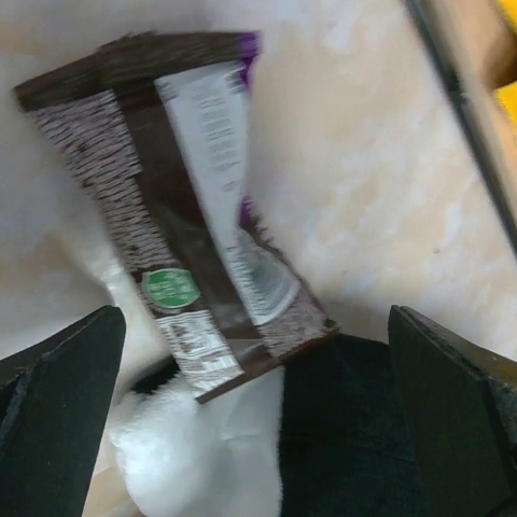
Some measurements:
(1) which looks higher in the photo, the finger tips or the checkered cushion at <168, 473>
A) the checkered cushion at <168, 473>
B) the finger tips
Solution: B
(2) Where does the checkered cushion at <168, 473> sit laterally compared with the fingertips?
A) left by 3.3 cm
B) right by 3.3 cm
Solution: A
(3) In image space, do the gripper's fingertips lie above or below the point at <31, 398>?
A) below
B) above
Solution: B
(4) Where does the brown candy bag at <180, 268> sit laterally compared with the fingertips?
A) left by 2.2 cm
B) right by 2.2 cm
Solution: A
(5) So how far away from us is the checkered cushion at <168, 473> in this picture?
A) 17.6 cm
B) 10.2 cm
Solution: A
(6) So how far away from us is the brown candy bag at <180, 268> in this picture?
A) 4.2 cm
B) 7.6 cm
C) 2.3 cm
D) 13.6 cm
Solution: D
